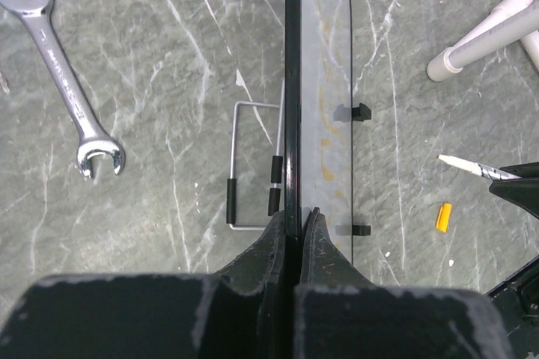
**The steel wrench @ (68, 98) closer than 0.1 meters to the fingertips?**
No.

